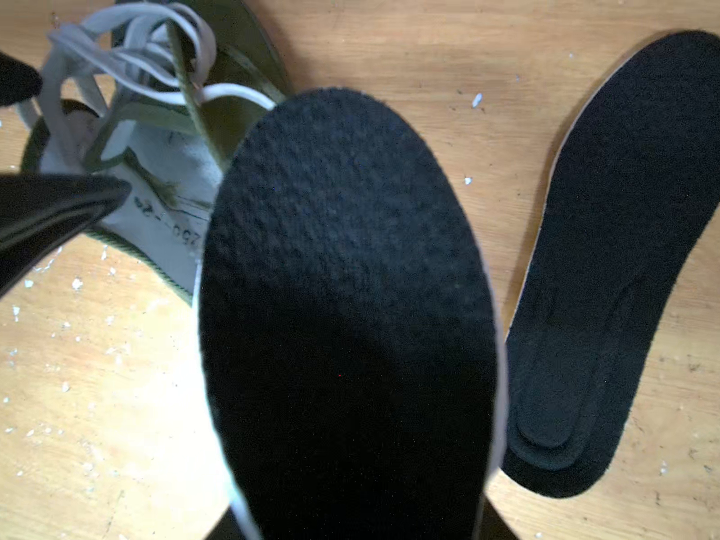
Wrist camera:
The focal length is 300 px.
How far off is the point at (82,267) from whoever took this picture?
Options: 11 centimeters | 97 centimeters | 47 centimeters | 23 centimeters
23 centimeters
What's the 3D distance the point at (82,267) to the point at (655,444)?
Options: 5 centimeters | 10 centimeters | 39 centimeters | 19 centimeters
39 centimeters
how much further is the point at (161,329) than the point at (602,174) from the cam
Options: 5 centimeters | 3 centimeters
5 centimeters
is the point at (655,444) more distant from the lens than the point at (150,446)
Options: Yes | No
No
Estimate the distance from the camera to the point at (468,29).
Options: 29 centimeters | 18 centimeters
18 centimeters
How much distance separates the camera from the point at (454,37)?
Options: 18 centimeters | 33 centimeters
18 centimeters
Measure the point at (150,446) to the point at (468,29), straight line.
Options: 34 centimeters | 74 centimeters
34 centimeters
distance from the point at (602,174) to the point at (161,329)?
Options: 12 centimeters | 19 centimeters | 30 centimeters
30 centimeters
